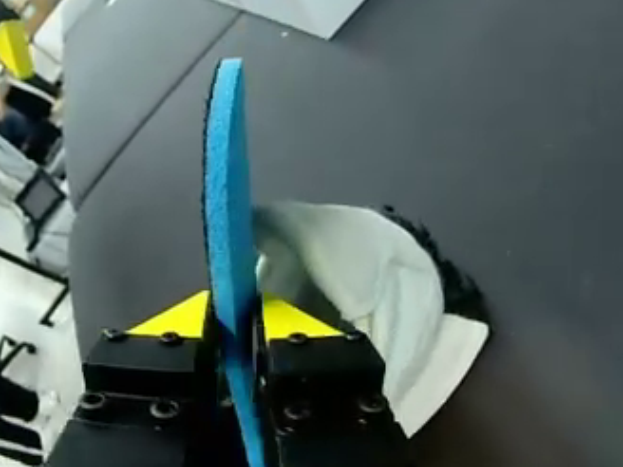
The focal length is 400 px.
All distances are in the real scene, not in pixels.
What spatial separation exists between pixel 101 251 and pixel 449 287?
36.1 centimetres

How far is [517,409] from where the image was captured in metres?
0.16

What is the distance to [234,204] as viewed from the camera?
0.330ft

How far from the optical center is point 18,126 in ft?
9.08

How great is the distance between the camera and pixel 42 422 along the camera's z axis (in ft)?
5.13

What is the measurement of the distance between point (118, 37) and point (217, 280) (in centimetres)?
86.3

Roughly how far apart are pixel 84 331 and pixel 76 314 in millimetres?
32

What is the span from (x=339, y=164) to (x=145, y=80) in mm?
402

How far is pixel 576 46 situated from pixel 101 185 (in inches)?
20.80

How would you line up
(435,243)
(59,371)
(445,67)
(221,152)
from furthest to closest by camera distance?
(59,371), (445,67), (435,243), (221,152)

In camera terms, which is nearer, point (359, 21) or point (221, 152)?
point (221, 152)

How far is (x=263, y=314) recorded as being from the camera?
0.11 m

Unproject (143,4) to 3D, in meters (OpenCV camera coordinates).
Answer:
(-0.369, -0.508, 0.738)

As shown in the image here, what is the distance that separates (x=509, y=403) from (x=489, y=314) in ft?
0.16

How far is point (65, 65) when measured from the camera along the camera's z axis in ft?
3.18

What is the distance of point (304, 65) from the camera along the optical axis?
338 millimetres

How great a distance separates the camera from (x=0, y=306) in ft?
7.83

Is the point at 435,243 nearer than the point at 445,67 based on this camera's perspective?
Yes

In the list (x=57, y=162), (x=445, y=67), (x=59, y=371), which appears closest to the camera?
(x=445, y=67)

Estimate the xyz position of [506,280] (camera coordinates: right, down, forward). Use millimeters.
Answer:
(100, 28, 190)

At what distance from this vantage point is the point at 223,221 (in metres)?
0.10

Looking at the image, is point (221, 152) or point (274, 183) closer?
point (221, 152)

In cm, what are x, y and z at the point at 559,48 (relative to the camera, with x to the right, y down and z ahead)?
(16.9, -10.6, 20.7)
